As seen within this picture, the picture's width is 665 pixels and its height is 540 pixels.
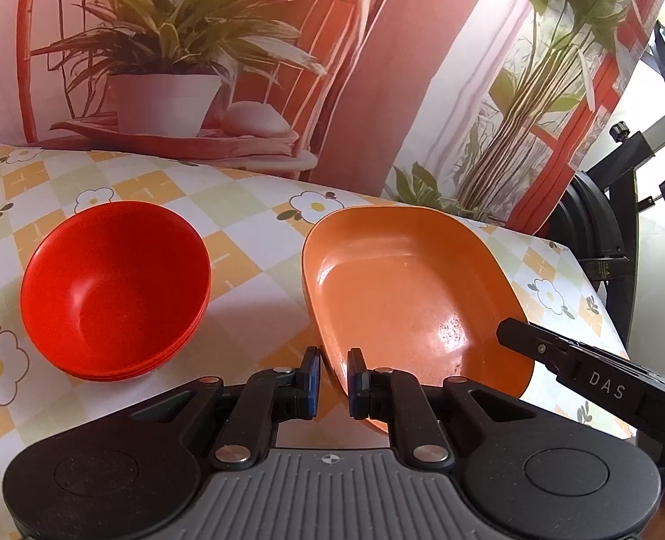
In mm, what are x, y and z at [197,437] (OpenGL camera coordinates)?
(-33, -41, -69)

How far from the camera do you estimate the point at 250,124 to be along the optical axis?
15.52 inches

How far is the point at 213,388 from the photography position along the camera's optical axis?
87 mm

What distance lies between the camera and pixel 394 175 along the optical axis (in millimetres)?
500

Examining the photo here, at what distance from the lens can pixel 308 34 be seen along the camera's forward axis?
0.306 m

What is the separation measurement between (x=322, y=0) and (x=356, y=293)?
30.9 centimetres

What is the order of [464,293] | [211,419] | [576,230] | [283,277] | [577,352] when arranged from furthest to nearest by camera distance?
[576,230] → [283,277] → [464,293] → [577,352] → [211,419]

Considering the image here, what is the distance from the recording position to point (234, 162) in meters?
0.420

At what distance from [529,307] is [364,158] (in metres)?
0.304

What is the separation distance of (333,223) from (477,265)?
0.350ft

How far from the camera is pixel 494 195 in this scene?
0.560 m

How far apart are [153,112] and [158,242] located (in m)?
0.250

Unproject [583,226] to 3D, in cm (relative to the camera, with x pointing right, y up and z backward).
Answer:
(56.9, 10.2, -60.2)

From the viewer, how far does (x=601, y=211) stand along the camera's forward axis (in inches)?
21.84

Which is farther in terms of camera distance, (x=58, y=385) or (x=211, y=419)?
(x=58, y=385)

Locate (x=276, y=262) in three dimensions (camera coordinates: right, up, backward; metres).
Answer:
(-0.046, 0.006, -0.271)

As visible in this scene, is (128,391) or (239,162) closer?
(128,391)

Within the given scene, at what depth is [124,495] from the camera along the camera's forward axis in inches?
1.59

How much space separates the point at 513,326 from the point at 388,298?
8.3 centimetres

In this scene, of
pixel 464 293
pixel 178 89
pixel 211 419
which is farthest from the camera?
pixel 178 89

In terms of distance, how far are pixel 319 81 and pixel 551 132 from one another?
1.324ft

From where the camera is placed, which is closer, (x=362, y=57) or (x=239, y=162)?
(x=362, y=57)

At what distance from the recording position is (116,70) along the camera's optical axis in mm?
274
